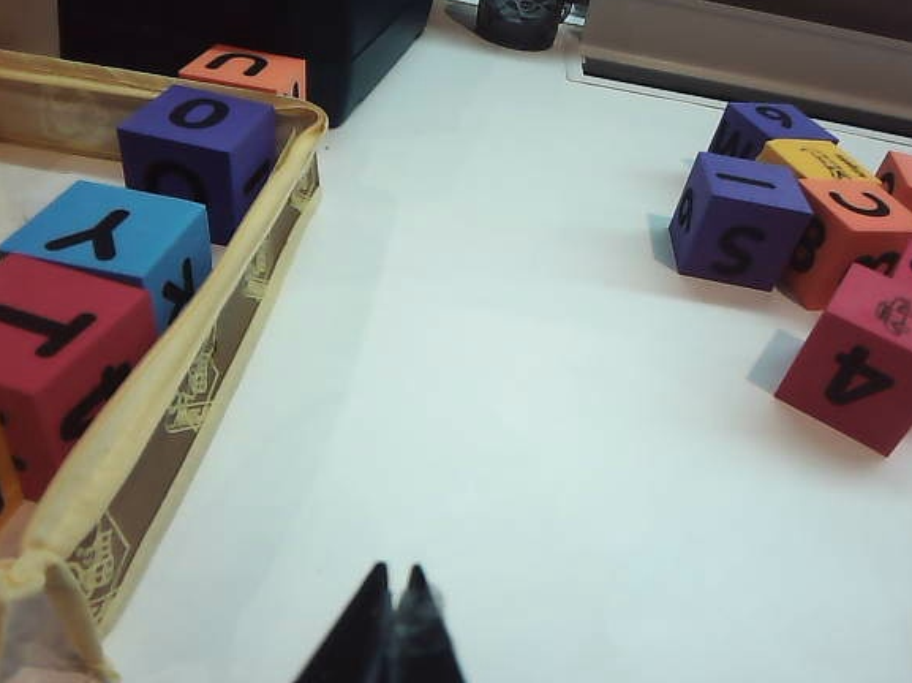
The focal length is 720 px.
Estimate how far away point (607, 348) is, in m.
0.327
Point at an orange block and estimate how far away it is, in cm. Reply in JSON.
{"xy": [225, 65], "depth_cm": 37.6}
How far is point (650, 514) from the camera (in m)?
0.258
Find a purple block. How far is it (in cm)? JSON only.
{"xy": [742, 217], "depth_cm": 36.3}
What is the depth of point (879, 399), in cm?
29.3
